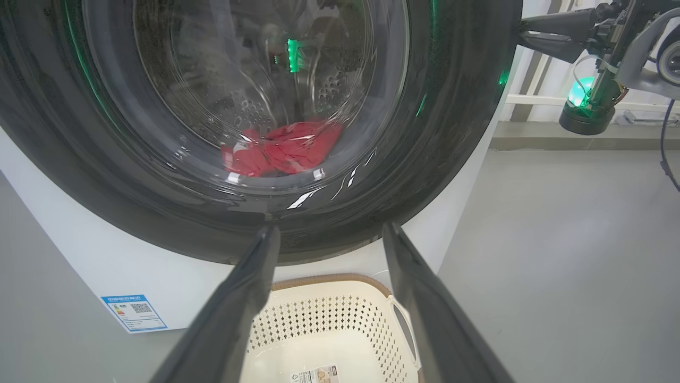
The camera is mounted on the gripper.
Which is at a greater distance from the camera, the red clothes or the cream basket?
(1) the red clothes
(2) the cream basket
(2) the cream basket
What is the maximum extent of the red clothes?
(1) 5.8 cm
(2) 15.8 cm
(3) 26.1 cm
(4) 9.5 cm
(2) 15.8 cm
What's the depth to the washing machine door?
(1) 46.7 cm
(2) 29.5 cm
(2) 29.5 cm
